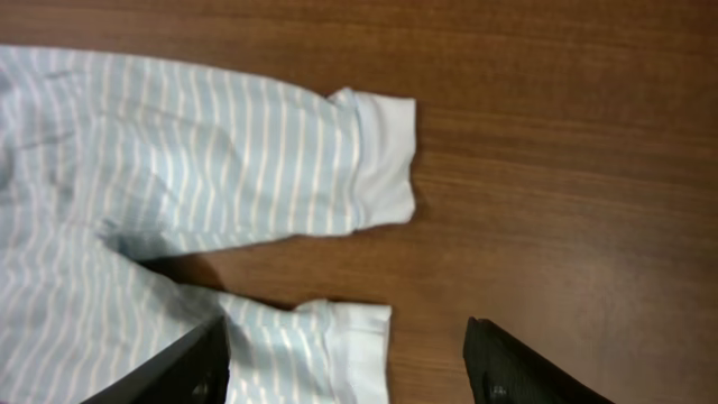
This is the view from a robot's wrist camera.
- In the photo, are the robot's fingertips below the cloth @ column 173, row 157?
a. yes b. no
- a
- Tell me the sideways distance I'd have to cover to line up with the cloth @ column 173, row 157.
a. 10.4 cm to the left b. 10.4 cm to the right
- a
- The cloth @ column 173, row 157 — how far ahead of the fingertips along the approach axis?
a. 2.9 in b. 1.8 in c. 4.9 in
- c
